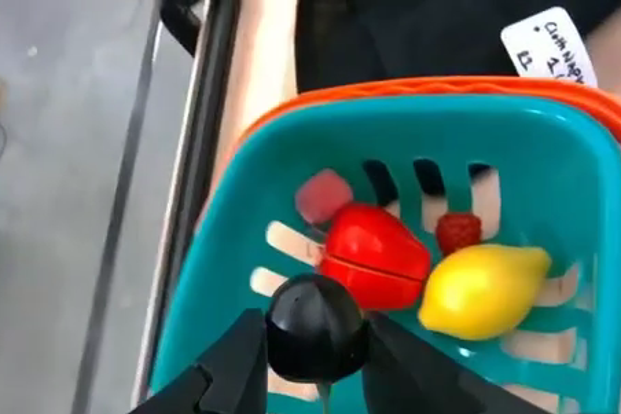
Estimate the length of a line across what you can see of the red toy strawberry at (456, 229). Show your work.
Physical span ≈ 2.2 cm
Endpoints: (437, 238), (480, 220)
Apparent span = √((480 - 437)² + (238 - 220)²) = 47 px
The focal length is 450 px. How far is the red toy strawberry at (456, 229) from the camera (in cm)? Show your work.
Distance = focal length × physical span / apparent span = 450 × 2.2 / 47 = 21.1 cm
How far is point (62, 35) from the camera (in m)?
2.23
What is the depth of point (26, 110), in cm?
223.0
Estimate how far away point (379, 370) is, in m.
0.09
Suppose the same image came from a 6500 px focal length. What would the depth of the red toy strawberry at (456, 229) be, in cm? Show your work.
Distance = focal length × physical span / apparent span = 6500 × 2.2 / 47 = 304.3 cm
